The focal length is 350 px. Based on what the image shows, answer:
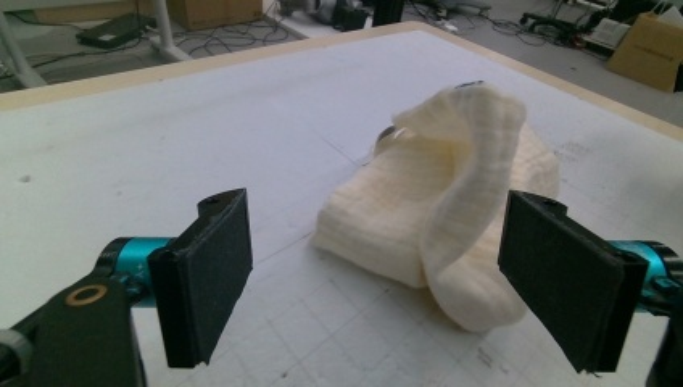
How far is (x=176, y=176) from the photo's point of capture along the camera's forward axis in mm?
233

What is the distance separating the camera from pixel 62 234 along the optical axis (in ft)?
0.618

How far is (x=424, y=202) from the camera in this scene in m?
0.184

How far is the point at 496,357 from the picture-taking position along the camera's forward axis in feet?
0.549

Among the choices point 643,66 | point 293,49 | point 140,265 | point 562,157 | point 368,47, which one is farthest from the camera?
point 643,66

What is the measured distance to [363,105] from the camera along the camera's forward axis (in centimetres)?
33.9

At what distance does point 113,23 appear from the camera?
191.9cm

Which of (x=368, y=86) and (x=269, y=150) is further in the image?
(x=368, y=86)

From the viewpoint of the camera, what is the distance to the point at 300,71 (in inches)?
14.84

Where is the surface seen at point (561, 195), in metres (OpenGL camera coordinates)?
(0.173, -0.003, -0.271)

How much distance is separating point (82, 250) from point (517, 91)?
0.451m

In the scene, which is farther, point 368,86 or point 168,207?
point 368,86

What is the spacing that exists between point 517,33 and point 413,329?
3.392 m

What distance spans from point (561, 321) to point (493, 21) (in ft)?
11.799

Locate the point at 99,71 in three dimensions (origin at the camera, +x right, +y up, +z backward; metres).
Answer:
(-1.108, 0.553, -1.588)

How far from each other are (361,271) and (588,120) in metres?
0.348

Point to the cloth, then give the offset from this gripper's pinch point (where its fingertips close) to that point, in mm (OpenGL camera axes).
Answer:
(447, 212), offset (35, -2, -37)

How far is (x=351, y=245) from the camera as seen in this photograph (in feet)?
0.606
